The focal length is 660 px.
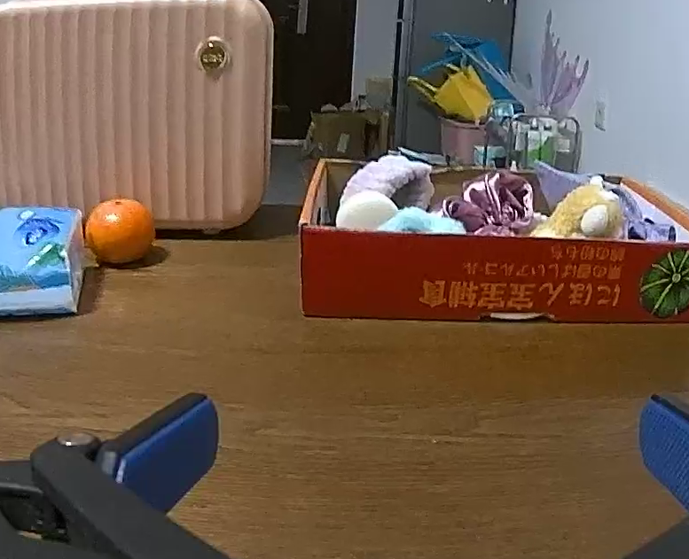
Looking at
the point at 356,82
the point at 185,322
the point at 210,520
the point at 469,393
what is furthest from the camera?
the point at 356,82

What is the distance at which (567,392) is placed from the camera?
395 mm

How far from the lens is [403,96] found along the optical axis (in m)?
3.104

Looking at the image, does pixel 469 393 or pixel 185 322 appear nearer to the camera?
pixel 469 393

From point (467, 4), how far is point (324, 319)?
2.842m

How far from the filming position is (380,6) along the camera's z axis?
14.996 ft

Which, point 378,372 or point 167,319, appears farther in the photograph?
point 167,319

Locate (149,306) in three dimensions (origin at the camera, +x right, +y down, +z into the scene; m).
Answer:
(-0.150, 0.022, 0.494)

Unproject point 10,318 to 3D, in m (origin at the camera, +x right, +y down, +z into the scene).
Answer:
(-0.257, 0.033, 0.462)

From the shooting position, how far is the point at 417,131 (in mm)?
3158

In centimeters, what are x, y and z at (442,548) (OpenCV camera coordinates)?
(4.0, 11.9, 27.3)

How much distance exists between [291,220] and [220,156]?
128mm

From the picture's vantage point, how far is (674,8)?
1.416 metres

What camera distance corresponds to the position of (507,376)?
412 millimetres

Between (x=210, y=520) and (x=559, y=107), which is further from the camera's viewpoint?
(x=559, y=107)

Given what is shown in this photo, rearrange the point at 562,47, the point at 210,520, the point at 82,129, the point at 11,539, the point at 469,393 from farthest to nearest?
the point at 562,47
the point at 82,129
the point at 469,393
the point at 210,520
the point at 11,539

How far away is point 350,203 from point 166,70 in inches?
8.28

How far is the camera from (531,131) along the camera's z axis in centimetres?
202.1

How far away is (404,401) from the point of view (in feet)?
1.266

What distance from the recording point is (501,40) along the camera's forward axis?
9.814 feet

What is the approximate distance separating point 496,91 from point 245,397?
96.40 inches

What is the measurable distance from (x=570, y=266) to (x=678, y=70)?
1271 mm

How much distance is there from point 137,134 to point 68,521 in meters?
0.560
